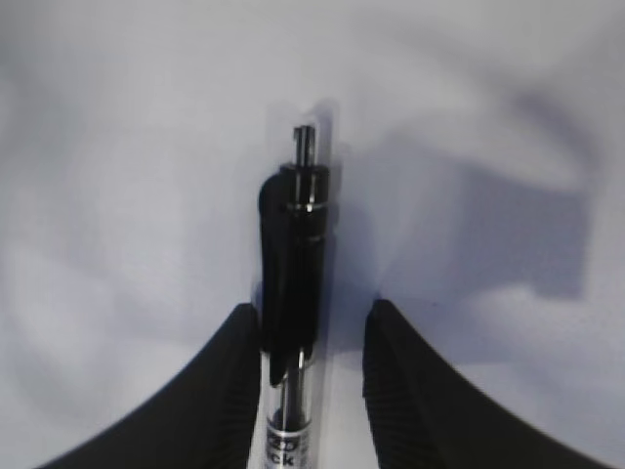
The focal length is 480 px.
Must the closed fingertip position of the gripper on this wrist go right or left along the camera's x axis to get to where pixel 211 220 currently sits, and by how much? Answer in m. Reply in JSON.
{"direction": "left", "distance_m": 0.024}

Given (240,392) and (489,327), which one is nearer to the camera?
(240,392)

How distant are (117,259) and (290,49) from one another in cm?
6.9

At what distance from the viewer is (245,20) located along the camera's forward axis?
0.105 m

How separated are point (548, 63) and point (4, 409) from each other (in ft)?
0.570

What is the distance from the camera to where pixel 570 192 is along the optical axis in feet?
0.346

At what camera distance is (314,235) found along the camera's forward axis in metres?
0.108

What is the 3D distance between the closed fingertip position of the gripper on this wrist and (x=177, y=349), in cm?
3.9

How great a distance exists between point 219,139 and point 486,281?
7.1 cm

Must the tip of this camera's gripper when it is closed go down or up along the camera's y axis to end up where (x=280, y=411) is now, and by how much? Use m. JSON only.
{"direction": "down", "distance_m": 0.023}

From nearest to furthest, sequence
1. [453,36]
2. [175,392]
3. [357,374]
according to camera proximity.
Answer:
[175,392] < [453,36] < [357,374]

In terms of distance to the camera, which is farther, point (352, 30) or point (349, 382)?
point (349, 382)

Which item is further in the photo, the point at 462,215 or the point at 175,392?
the point at 462,215

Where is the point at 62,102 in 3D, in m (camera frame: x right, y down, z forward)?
(-0.060, -0.027, 0.116)

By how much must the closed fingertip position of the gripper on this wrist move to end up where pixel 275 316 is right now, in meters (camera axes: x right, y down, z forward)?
(-0.008, -0.002, -0.009)

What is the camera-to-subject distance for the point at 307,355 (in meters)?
0.116

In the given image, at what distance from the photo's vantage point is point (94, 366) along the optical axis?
13.6cm

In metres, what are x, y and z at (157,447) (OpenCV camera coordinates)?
(-0.020, 0.030, 0.063)

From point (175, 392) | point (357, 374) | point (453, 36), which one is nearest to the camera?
point (175, 392)

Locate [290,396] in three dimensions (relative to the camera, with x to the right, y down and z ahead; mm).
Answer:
(-6, 44, 119)

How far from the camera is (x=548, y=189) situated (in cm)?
10.6

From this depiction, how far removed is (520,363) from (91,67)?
4.90 inches

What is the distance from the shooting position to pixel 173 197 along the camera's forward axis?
0.119 m

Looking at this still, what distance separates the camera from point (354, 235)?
0.377 ft

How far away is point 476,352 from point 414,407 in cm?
5.1

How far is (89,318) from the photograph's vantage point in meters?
0.132

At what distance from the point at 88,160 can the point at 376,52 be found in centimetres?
7.4
